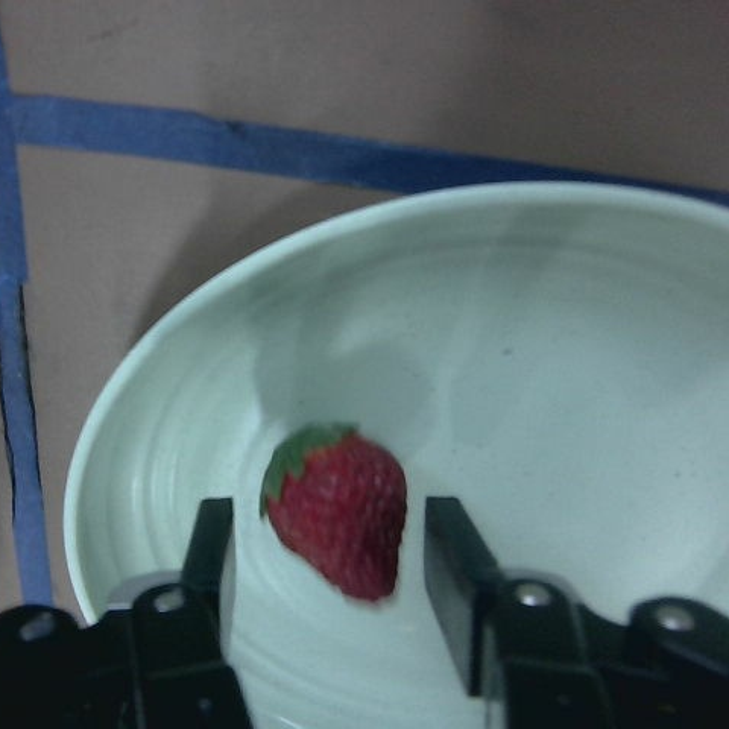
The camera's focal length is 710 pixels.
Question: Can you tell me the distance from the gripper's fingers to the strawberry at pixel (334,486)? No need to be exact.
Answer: about 2 cm

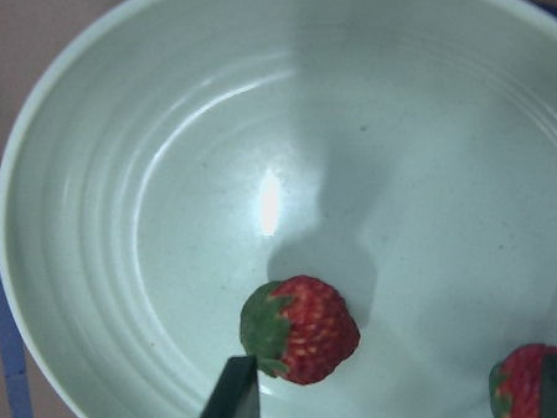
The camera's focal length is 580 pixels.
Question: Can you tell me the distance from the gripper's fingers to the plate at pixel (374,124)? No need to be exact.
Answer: about 7 cm

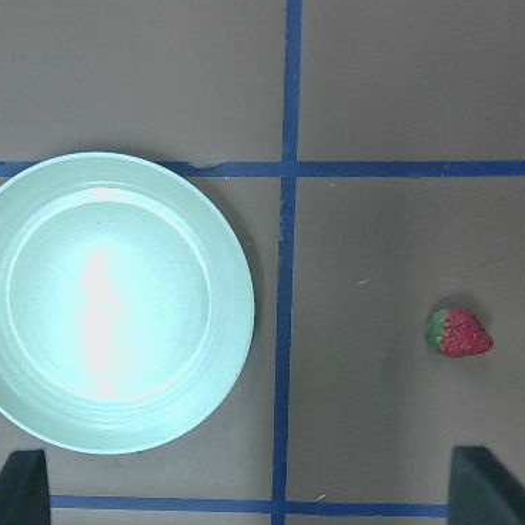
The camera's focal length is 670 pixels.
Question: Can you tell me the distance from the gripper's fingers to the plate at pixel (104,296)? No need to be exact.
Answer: about 30 cm

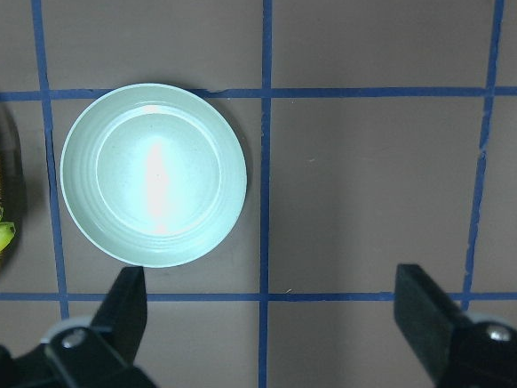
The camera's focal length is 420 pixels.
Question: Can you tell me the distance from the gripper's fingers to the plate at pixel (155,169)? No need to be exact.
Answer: about 31 cm

